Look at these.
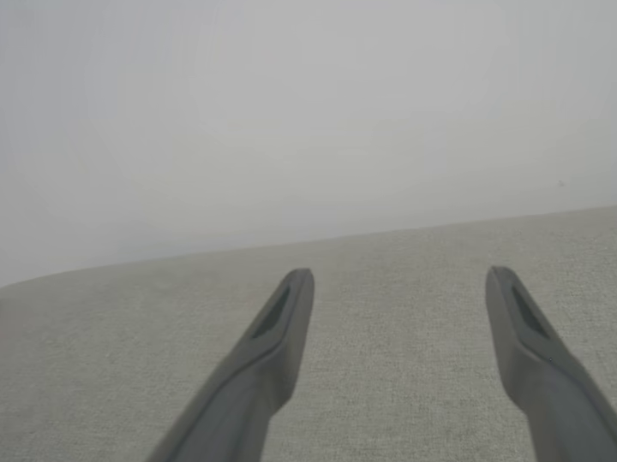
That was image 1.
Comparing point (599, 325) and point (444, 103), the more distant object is point (444, 103).
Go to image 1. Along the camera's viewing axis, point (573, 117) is 490 mm out.
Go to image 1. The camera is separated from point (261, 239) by 716 mm.
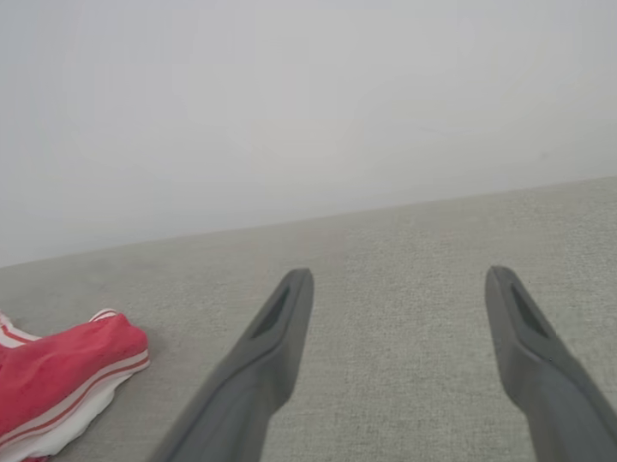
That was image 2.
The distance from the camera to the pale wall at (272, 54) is 512 mm.
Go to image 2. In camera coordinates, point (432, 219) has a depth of 360 mm.
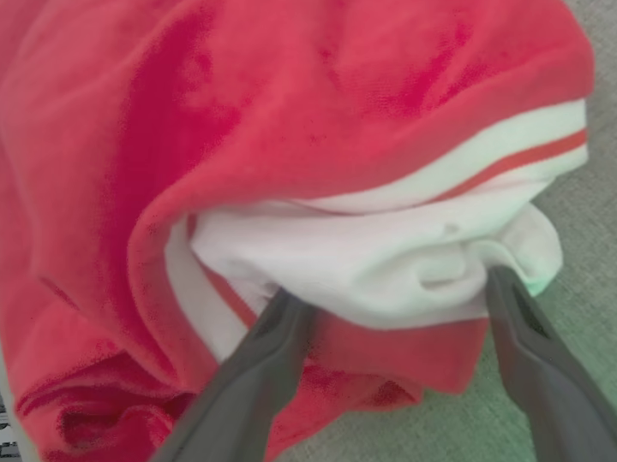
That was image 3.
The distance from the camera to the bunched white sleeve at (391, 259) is 78 mm.
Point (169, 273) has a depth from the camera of 96 mm.
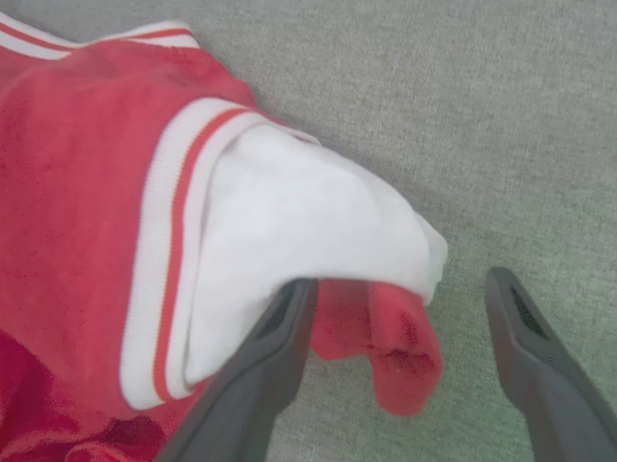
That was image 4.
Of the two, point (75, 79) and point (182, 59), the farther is point (182, 59).
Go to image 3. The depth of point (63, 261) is 98 mm.
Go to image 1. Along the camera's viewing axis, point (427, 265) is 381 mm out.
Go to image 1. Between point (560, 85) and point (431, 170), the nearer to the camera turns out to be point (560, 85).
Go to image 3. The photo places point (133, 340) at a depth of 101 mm.
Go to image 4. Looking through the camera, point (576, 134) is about 141 mm away.
